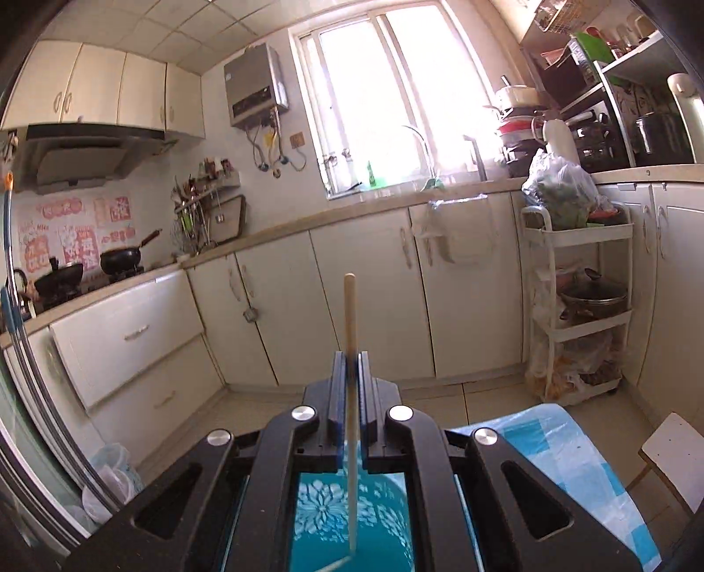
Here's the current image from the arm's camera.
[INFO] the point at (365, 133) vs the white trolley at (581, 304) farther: point at (365, 133)
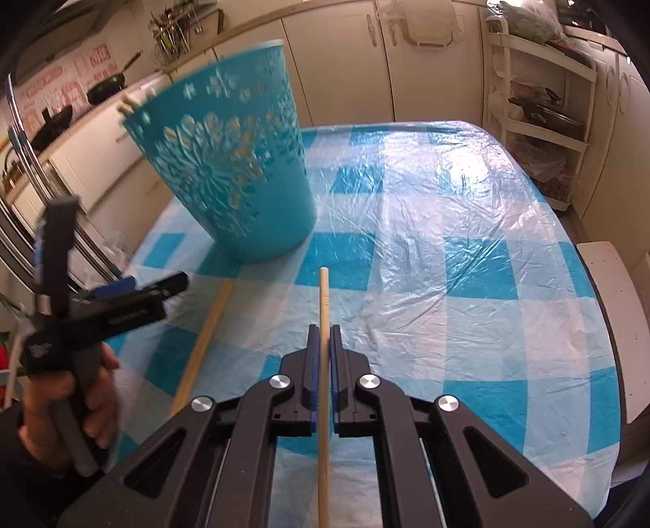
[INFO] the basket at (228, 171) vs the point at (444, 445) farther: basket at (228, 171)
